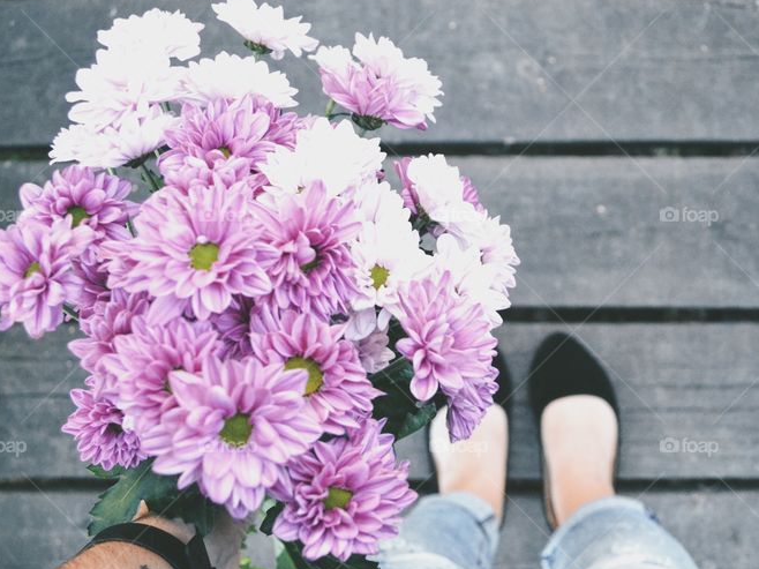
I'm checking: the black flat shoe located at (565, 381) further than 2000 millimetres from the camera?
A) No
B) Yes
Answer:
A)
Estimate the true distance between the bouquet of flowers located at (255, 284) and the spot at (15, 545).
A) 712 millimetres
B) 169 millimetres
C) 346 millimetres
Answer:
A)
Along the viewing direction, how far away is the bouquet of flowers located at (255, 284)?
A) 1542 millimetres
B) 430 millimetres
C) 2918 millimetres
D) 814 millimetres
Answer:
B)
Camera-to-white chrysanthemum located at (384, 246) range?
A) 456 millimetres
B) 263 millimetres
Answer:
A)
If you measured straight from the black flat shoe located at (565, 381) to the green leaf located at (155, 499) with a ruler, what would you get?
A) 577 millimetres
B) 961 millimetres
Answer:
A)
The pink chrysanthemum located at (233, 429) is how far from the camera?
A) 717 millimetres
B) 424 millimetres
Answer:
B)
